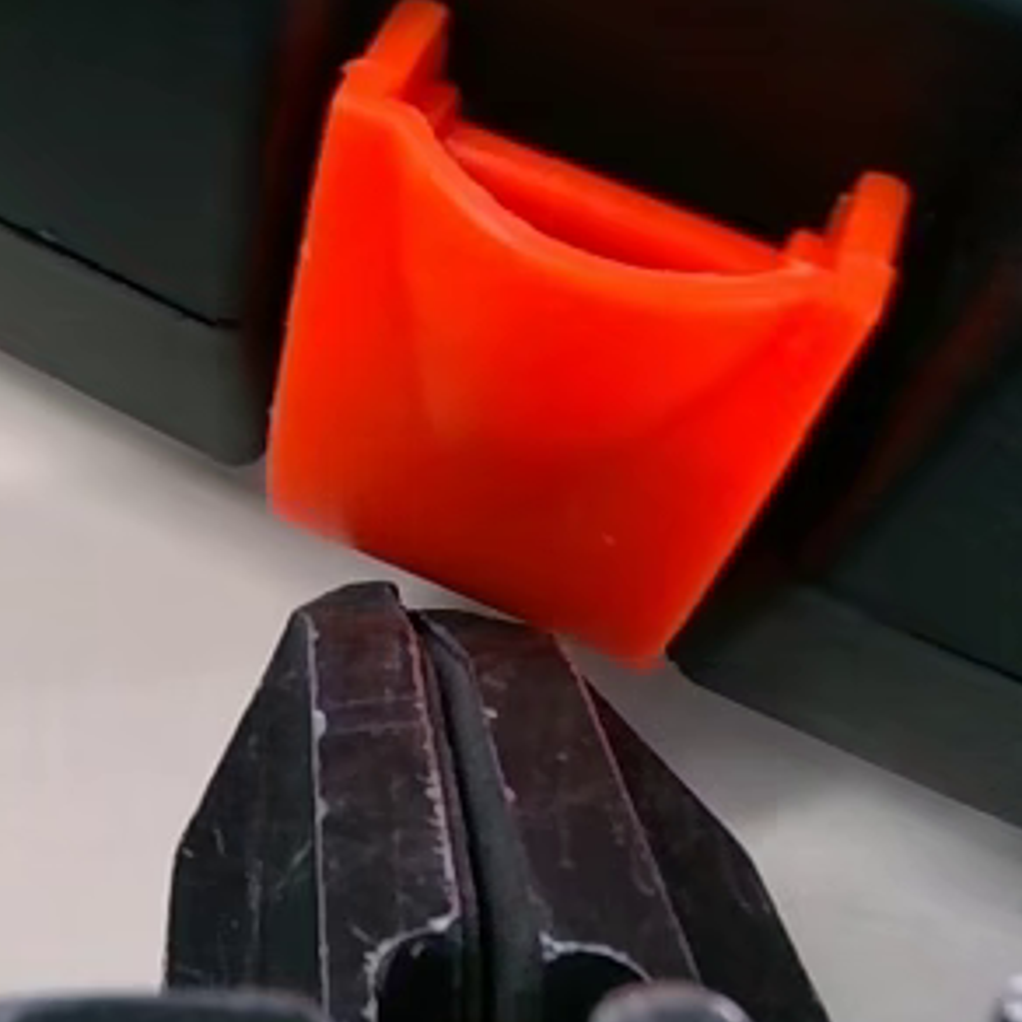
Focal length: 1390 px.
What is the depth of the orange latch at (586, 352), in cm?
6.9
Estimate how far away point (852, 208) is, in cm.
6.6
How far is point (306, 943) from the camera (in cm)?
6.2
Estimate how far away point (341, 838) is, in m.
0.068
